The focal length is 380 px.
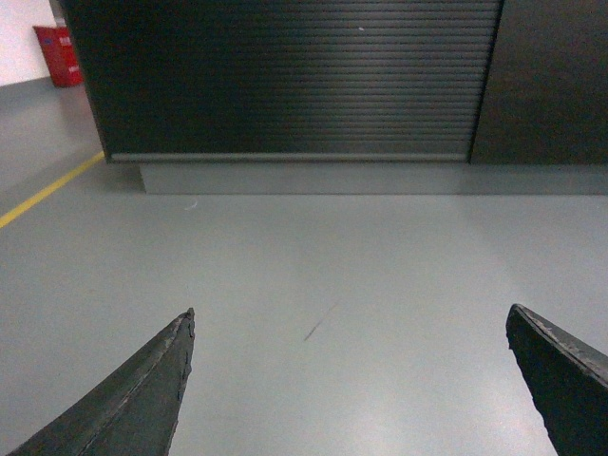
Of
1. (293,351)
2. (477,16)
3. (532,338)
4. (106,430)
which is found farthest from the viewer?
(477,16)

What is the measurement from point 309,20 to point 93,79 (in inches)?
29.44

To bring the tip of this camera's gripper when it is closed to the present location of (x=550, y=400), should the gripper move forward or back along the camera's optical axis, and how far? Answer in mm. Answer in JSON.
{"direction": "back", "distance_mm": 20}

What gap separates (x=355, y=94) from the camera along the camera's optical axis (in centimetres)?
125.8

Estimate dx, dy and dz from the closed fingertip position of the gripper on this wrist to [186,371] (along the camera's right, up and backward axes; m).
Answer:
(-0.041, -0.013, 0.003)

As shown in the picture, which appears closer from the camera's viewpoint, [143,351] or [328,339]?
[143,351]

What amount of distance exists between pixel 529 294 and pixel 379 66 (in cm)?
81.1

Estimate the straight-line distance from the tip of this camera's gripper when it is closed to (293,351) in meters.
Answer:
0.782

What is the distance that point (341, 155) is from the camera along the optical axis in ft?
4.472

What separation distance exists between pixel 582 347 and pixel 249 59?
1.305m

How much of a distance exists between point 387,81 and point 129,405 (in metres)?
1.307

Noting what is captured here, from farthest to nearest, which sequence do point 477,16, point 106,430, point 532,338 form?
1. point 477,16
2. point 532,338
3. point 106,430

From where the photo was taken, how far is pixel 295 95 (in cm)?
126.9

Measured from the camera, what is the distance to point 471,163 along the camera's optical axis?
1341 millimetres

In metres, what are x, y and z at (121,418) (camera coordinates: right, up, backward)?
(-0.035, -0.034, -0.070)

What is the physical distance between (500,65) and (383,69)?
357 millimetres

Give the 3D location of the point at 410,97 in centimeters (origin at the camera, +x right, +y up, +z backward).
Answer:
(32.9, 45.5, -125.5)

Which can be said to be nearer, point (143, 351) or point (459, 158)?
point (143, 351)

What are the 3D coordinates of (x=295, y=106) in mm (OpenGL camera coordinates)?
(-51, 434, -1288)

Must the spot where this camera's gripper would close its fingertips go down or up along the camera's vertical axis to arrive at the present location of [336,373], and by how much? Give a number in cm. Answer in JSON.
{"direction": "down", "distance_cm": 26.6}

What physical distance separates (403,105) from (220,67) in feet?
2.006

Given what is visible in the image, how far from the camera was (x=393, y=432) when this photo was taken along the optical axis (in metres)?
0.683

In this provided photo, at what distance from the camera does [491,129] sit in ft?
4.191

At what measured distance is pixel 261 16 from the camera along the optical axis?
3.797 ft

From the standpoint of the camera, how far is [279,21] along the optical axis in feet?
3.810

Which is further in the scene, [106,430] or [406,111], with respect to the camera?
[406,111]

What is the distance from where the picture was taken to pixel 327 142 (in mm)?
1343
